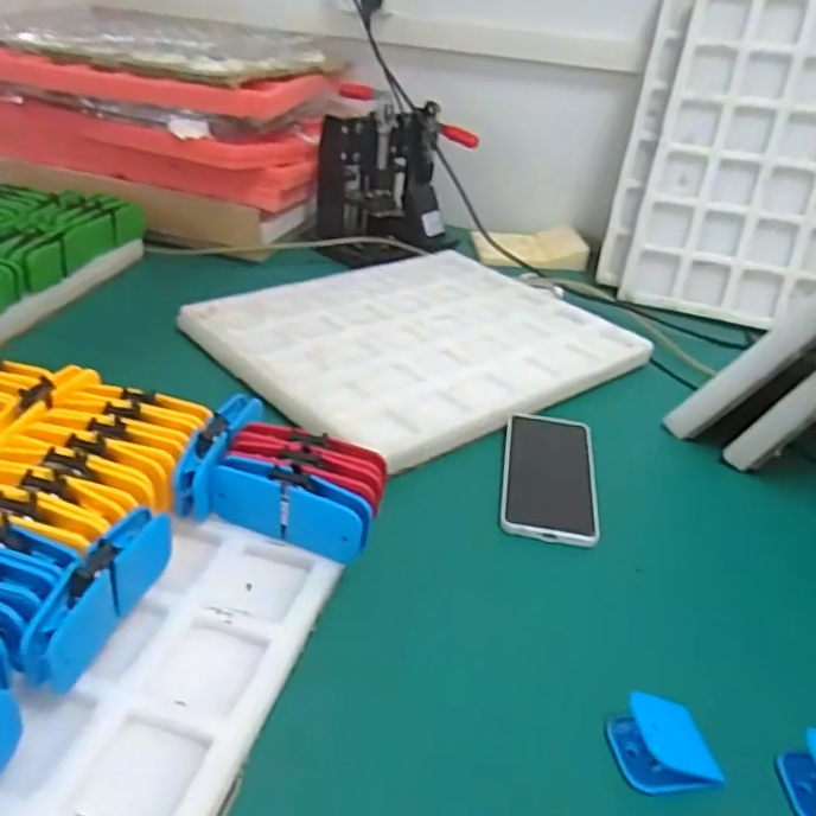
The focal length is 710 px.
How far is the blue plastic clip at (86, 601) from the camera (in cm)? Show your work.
Edge pixels: (167, 516), (31, 684)
Physical size across the view ≈ 12.5 cm
Size in pixels = √((167 − 31)² + (684 − 516)²) = 216 px
Depth = focal length × physical size ÷ size in pixels = 710 × 12.5 ÷ 216 = 41.1 cm
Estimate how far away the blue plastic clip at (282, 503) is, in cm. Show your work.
Edge pixels: (212, 478), (367, 535)
Physical size across the view ≈ 11.5 cm
Size in pixels = √((367 − 212)² + (535 − 478)²) = 165 px
Depth = focal length × physical size ÷ size in pixels = 710 × 11.5 ÷ 165 = 49.5 cm
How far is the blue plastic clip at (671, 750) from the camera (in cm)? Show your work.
Edge pixels: (607, 721), (723, 783)
Physical size across the view ≈ 7.6 cm
Size in pixels = √((723 − 607)² + (783 − 721)²) = 132 px
Depth = focal length × physical size ÷ size in pixels = 710 × 7.6 ÷ 132 = 40.9 cm
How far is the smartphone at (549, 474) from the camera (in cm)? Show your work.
Edge pixels: (549, 417), (549, 542)
Physical size across the view ≈ 11.2 cm
Size in pixels = 542 − 417 = 125 px
Depth = focal length × physical size ÷ size in pixels = 710 × 11.2 ÷ 125 = 63.6 cm
